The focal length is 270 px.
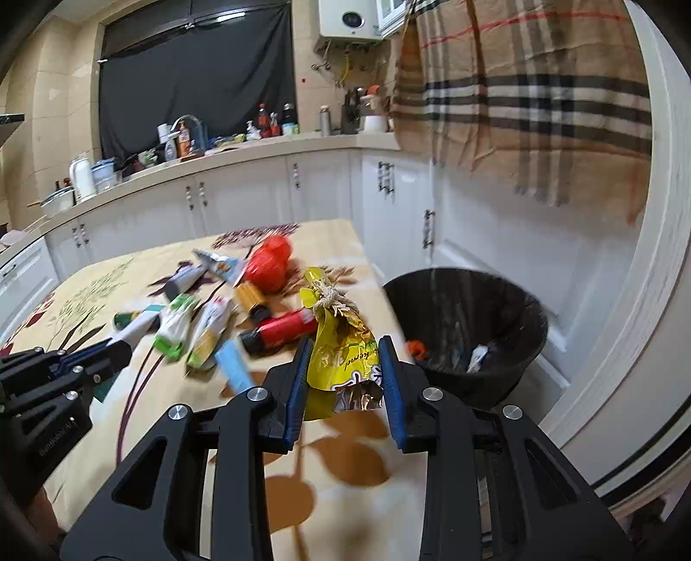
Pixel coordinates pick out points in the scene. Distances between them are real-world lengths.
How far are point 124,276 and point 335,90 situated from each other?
164.0cm

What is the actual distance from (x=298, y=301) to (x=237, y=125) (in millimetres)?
1663

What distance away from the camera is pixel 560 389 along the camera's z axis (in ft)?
1.162

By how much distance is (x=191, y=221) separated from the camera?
108.5 cm

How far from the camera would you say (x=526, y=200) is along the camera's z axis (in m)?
0.398

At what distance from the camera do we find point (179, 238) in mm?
1099

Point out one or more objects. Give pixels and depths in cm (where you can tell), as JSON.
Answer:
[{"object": "yellow snack bag", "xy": [339, 341], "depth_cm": 12.0}, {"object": "white door", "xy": [605, 302]}, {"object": "black trash bin", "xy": [471, 315], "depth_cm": 46.0}]

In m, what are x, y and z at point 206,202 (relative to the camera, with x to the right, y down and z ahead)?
(-0.647, -0.352, 1.069)

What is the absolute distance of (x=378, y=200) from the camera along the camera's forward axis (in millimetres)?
1097

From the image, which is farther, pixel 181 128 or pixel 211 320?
pixel 181 128

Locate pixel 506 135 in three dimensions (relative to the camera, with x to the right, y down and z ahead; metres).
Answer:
(0.270, -0.243, 0.345)

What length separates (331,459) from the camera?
13.3 centimetres

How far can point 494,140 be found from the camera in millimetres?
376

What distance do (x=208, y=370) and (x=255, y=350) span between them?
4.8 centimetres

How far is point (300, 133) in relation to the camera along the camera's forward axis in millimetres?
1526

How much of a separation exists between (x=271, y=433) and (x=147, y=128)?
2047 mm

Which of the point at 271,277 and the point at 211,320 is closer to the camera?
the point at 211,320
